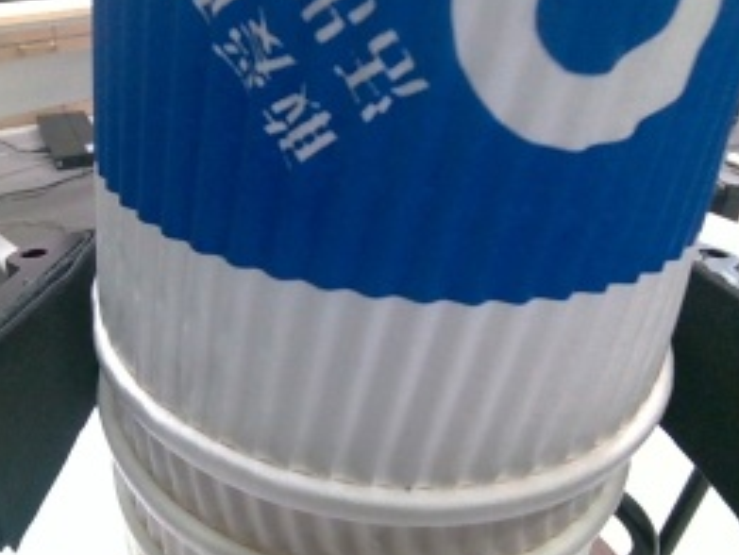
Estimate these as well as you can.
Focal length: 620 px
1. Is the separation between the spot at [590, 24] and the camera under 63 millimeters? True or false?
True.
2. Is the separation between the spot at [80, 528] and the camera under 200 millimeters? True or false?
False.
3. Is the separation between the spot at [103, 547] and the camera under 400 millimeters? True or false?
True.
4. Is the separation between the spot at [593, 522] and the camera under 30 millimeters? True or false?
False.
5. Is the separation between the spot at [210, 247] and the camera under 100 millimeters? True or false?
True.
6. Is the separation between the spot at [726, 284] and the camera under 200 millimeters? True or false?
True.
